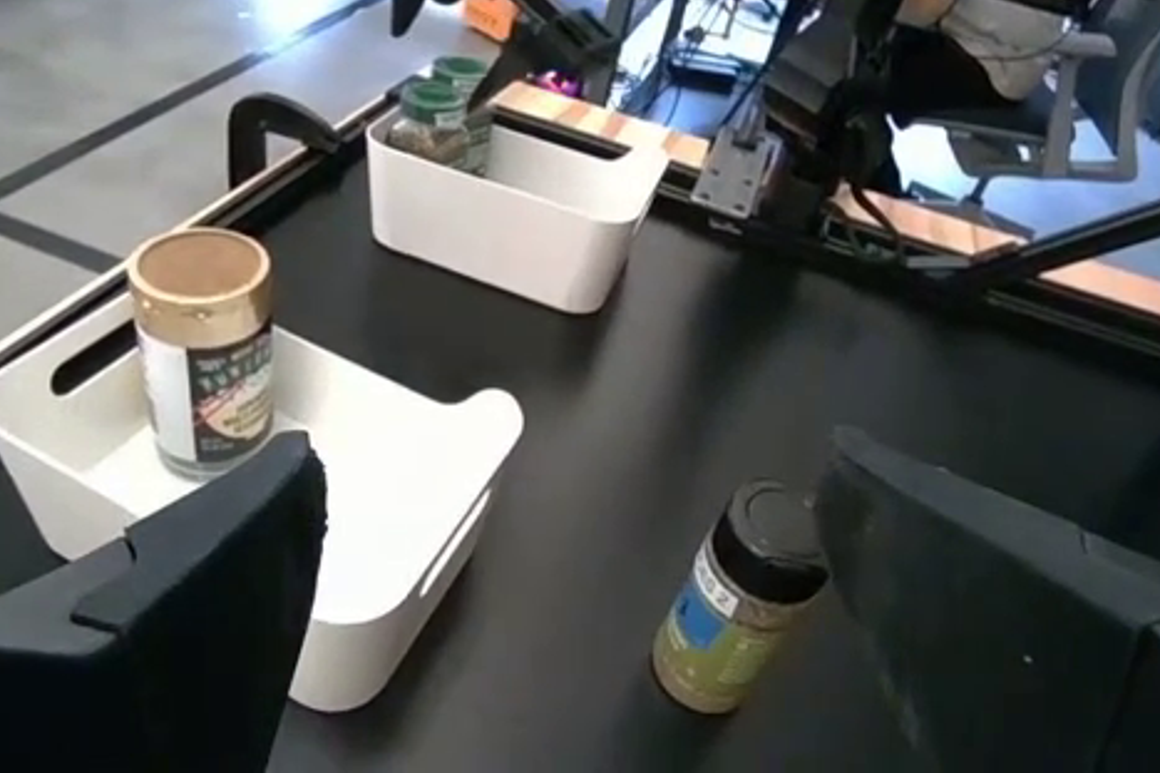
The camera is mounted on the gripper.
In the horizontal range covered by the dark-lidded jar located at (748,602) and the tan-topped jar located at (202,351), is the dark-lidded jar located at (748,602) at the right or left end?
a: left
b: right
Answer: b: right
Suppose the tan-topped jar located at (202,351) moved straight down the image without any sideways drift. Would it end up in the left half of the frame?
a: no
b: yes
Answer: b: yes
Picture a shutter sliding down over the image from the top. Which gets covered first: the tan-topped jar located at (202,351) or the dark-lidded jar located at (748,602)?
a: the dark-lidded jar
b: the tan-topped jar
Answer: b: the tan-topped jar
